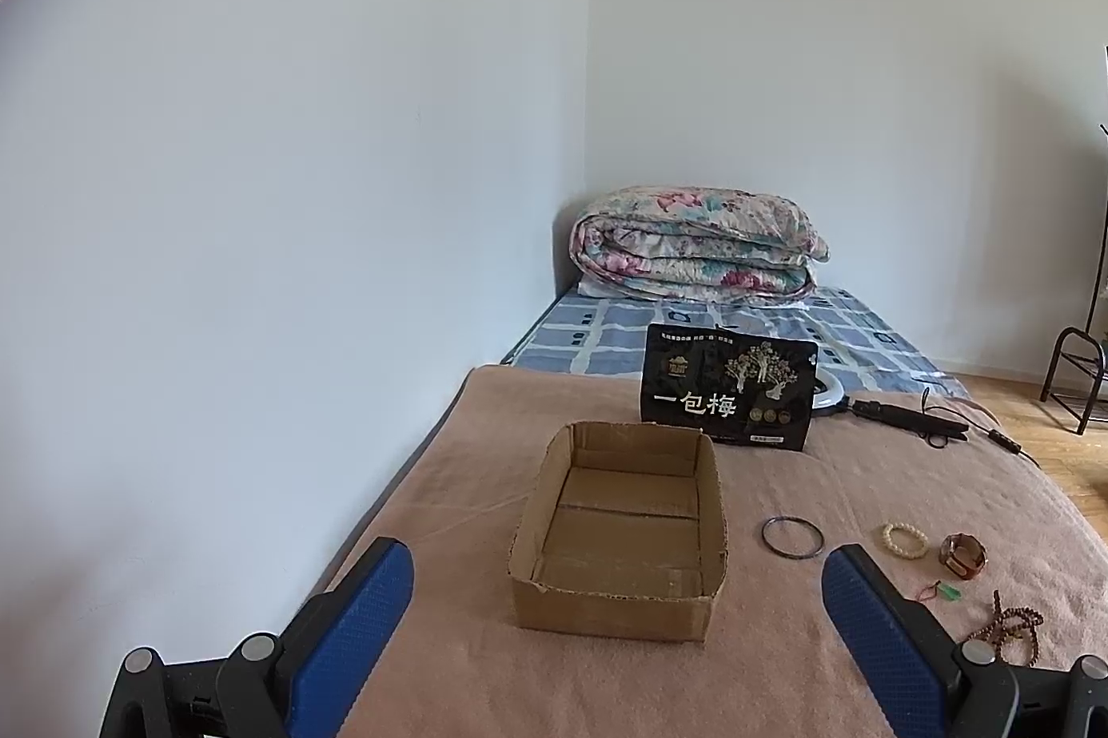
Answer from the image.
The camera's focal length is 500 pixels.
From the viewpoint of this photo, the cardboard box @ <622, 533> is 0.493 m away.
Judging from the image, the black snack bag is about 0.234 m long.
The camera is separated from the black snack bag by 0.649 m.
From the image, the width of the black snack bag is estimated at 0.149 m.
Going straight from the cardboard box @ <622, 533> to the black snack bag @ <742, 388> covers 0.273 m.
